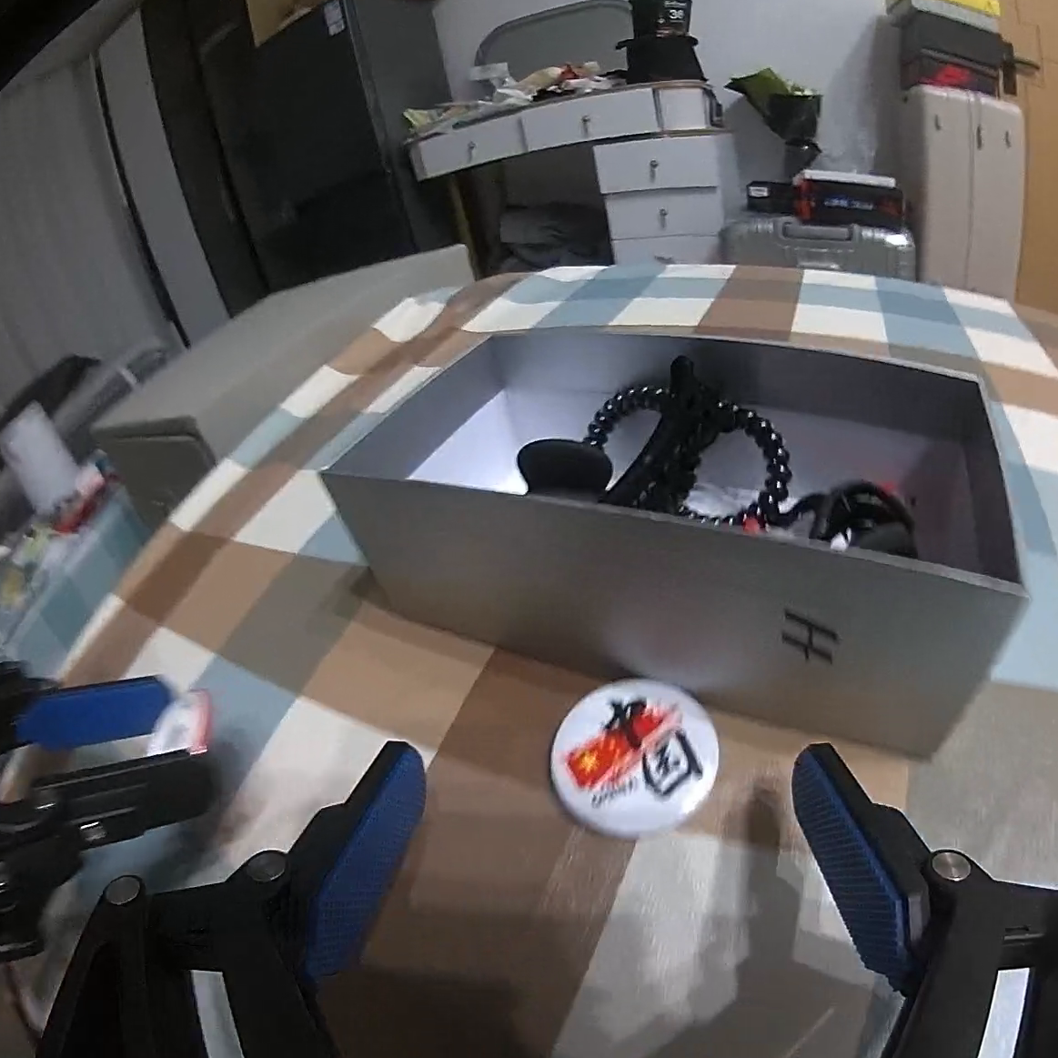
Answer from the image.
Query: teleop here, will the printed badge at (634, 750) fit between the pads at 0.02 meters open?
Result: no
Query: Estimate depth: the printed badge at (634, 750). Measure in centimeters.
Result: That's 13.7 centimeters.
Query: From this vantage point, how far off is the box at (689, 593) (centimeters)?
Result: Somewhere near 11.9 centimeters.
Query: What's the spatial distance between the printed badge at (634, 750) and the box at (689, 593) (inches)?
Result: It's about 1.7 inches.
